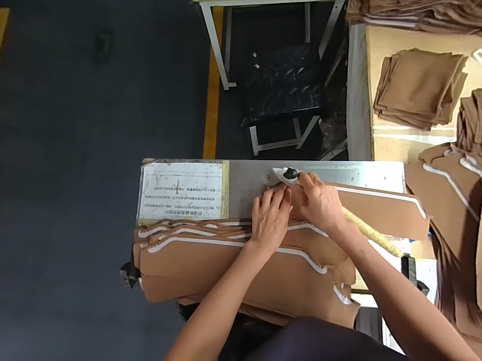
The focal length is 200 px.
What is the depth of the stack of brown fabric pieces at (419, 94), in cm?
57.3
